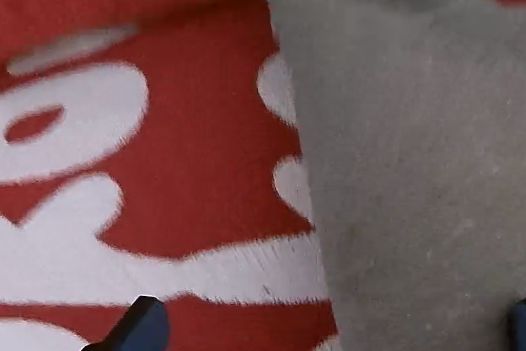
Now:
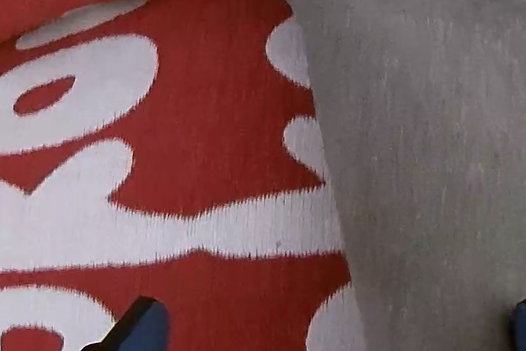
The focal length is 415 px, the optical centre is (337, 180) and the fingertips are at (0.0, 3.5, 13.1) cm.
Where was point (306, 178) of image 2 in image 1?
[296, 223]
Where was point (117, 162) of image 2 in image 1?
[105, 198]
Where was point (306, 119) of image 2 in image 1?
[297, 160]
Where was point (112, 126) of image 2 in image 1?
[101, 161]
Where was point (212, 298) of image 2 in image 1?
[200, 344]
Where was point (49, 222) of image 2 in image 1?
[38, 256]
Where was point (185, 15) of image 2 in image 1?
[175, 48]
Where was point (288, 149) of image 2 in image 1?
[278, 191]
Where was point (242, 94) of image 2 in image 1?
[231, 133]
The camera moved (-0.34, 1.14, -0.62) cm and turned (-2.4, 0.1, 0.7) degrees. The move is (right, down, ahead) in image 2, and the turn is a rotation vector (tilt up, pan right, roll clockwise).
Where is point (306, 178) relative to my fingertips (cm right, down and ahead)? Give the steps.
In image 1: (296, 223)
Lens distortion: small
Corrected for the turn = (296, 223) rotated by (2.4, -0.1, -0.7) degrees = (296, 206)
Parallax in y = 206 - 178 = 28 px
Pixels from centre = 206 - 180 = 26 px
Depth = (focal length * move down - pixels from centre * move ahead) / parallax = (415 * 1.14 - 26 * (-0.62)) / 28 = (473.1 - (-16.12)) / 28 = 489.22 / 28 = 17.5 cm
Right of the camera = (x - centre x) * depth / focal length = (306 - 337) * 17.5 / 415 = -1.3 cm
Down from the camera = (y - centre y) * depth / focal length = (178 - 180) * 17.5 / 415 = -0.1 cm
Offset = (right, down, depth) - fingertips = (-1.3, -0.1, 17.5) - (0.0, 3.5, 13.1) = (-1.3, -3.6, 4.4) cm
Between the fingers? no
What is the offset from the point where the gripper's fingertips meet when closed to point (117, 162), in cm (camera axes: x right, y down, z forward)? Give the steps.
In image 1: (105, 198)
Lens distortion: too large to triangulate
Estimated depth ≈ 17.9 cm
Right of the camera ≈ -10.6 cm
Down from the camera ≈ -0.9 cm
Offset = (right, down, depth) - fingertips = (-10.6, -0.9, 17.9) - (0.0, 3.5, 13.1) = (-10.6, -4.4, 4.8) cm
Between the fingers? no
